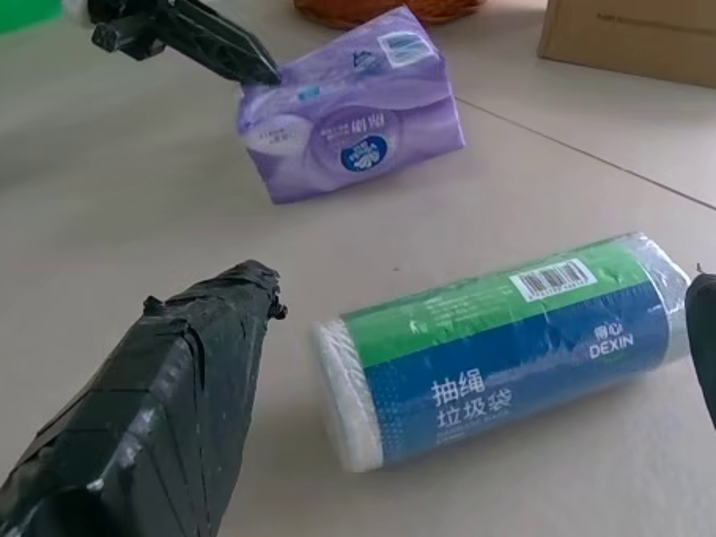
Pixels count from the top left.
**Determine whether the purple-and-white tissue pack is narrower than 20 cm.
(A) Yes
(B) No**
(A)

